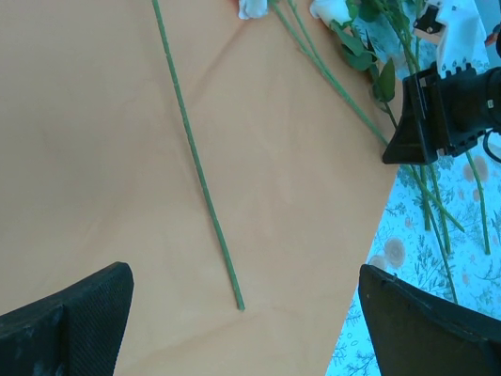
**Question:** How far are the tips of the gripper jaws from the paper located at (70, 176)?
**Answer:** 212 millimeters

**Question:** Which side of the fingers is the green stem located at (227, 257) on, and how far over?
**Answer:** 16 millimeters left

